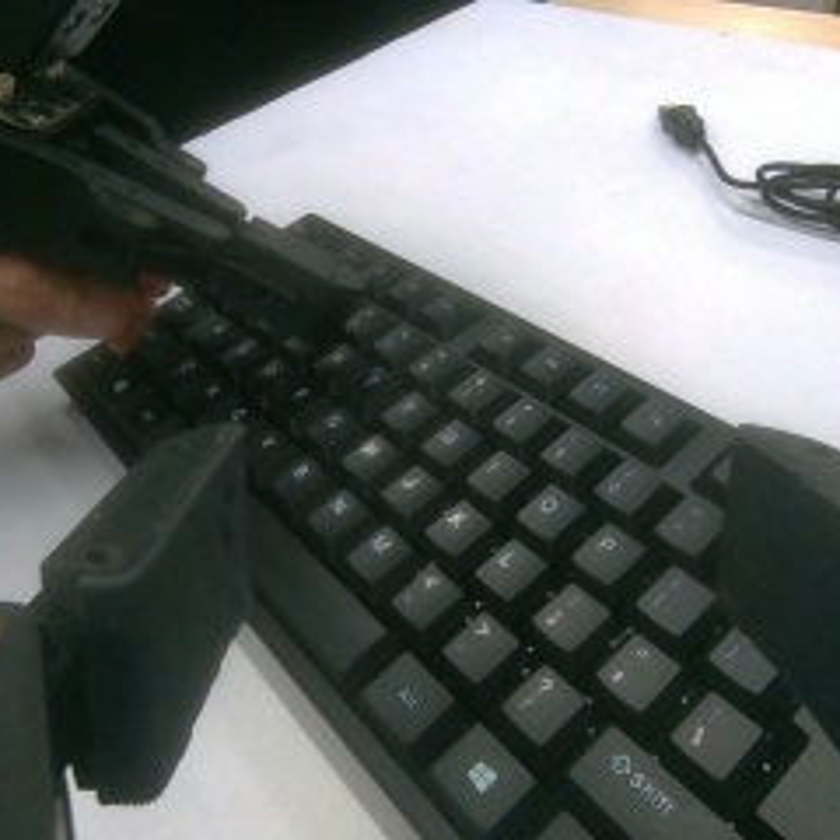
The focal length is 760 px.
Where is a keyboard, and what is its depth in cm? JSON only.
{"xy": [491, 481], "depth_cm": 20.4}
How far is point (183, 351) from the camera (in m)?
0.276
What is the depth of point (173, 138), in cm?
48.3
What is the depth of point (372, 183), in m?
0.382
